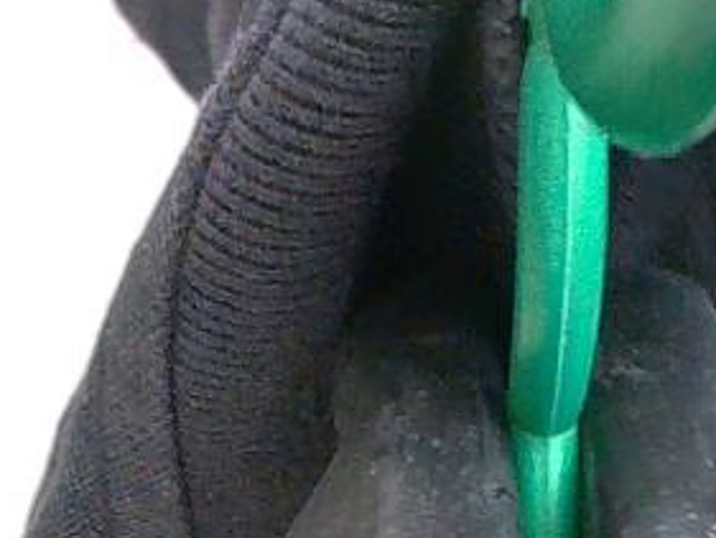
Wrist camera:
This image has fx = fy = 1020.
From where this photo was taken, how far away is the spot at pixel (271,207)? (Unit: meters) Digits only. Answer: 0.084
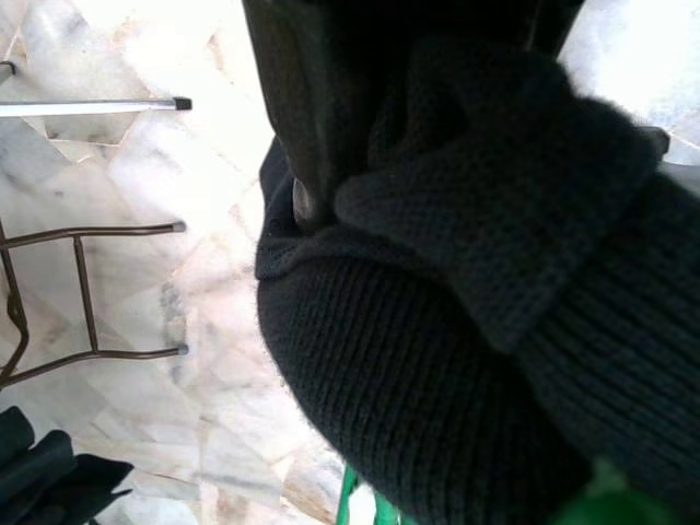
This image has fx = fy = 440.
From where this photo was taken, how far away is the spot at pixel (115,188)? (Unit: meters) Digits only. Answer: 1.026
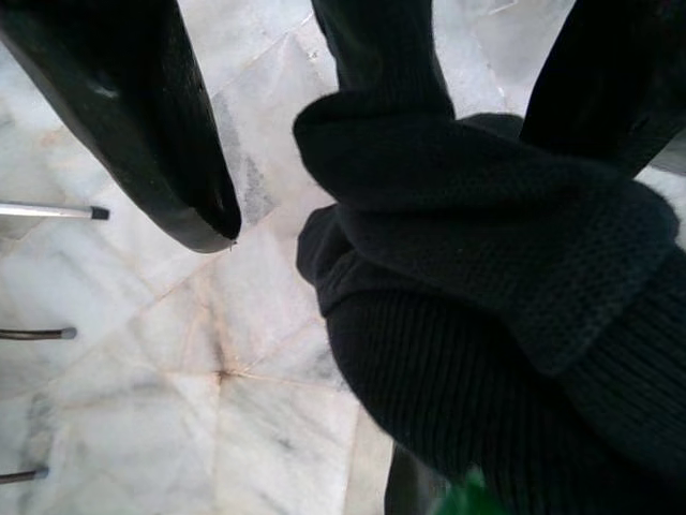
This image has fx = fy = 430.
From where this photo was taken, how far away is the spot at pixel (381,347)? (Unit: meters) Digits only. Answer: 0.062
